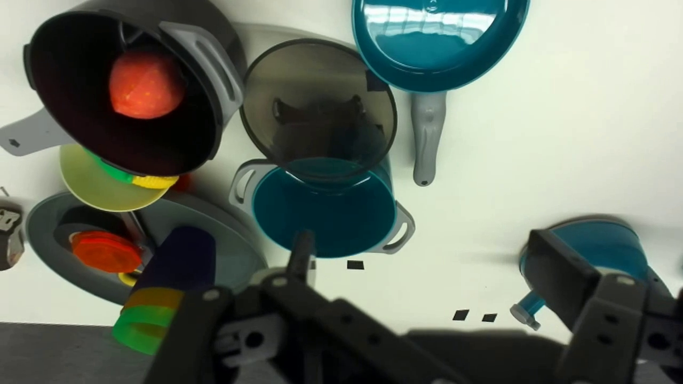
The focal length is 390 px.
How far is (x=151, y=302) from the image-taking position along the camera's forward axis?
13.54 inches

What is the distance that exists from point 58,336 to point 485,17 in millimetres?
1219

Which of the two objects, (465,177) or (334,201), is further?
(465,177)

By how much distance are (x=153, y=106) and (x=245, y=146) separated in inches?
3.81

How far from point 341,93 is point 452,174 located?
0.453ft

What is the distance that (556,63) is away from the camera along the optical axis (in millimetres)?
301

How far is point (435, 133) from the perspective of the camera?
1.038 ft

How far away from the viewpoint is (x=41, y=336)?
1.000 meters

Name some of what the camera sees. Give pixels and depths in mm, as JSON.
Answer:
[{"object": "lid", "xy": [319, 107], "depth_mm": 333}, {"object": "pan", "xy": [427, 58], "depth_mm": 295}]

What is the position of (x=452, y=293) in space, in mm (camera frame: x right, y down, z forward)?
(145, 134, 521)

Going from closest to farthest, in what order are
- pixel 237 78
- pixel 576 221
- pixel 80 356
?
pixel 237 78, pixel 576 221, pixel 80 356

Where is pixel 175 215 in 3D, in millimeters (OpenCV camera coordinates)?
(-175, 24, 409)

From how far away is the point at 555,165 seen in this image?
0.368 meters

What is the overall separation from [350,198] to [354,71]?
0.110 metres

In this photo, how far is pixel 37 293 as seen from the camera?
53.8cm

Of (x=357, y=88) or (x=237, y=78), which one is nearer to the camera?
(x=237, y=78)

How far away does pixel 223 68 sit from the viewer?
22.3 centimetres

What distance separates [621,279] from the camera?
115 mm
